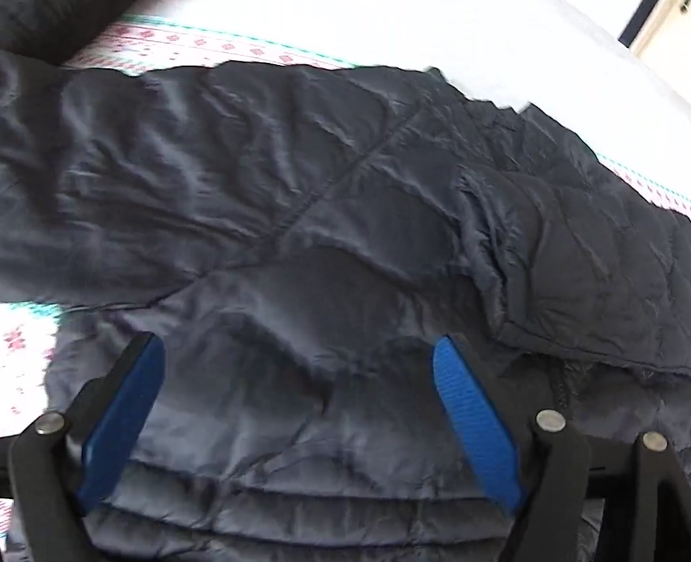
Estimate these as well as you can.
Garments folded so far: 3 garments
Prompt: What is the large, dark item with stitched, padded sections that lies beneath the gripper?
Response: It is a black quilted puffer jacket.

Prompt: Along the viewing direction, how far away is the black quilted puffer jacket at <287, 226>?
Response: 22.6 cm

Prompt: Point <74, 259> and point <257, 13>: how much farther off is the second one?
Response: 23.1 cm

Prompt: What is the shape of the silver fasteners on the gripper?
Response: Round

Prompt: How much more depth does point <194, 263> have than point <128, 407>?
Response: 11.0 cm

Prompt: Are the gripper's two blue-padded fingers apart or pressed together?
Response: Apart

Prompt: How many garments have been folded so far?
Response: 3 garments

